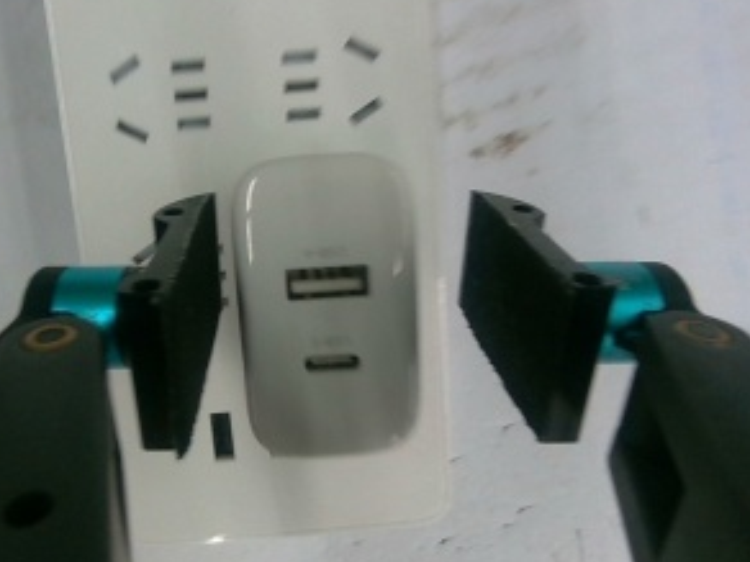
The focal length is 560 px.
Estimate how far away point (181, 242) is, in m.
0.090
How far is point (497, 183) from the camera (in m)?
0.158
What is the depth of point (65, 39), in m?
0.120
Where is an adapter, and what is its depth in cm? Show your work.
Pixel: (322, 209)
Opposite edges: (319, 155), (336, 452)
Size in pixels = sqrt((336 - 319)^2 + (452 - 155)^2) = 297 px
Real size ≈ 6.5 cm
Distance from the camera = focal length * real size / size in pixels = 560 * 6.5 / 297 = 12.3 cm
